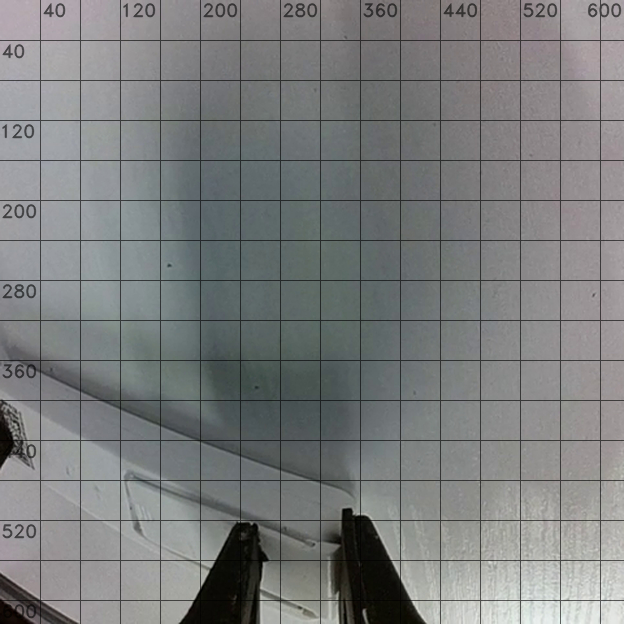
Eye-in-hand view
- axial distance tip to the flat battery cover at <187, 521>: 0.7cm
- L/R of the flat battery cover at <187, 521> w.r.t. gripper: Left
